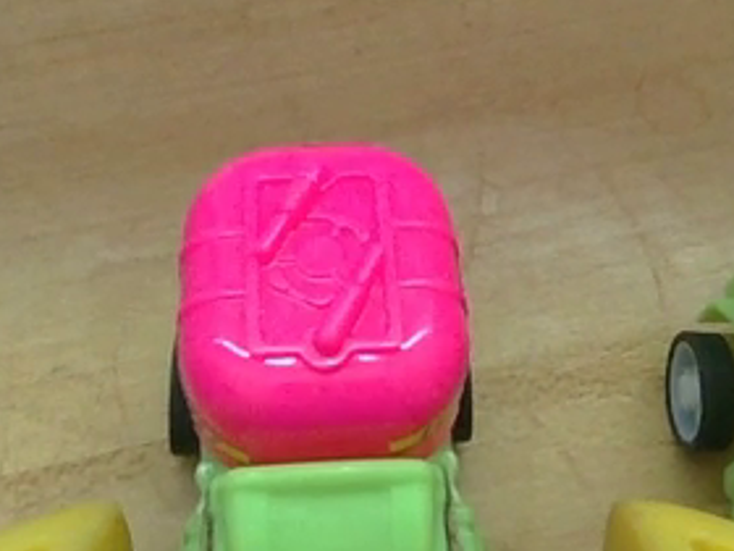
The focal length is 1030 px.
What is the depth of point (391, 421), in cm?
8.3
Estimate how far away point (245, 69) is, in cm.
13.7
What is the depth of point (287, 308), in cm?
8.5
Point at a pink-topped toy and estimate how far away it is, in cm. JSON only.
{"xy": [323, 345], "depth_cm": 8.3}
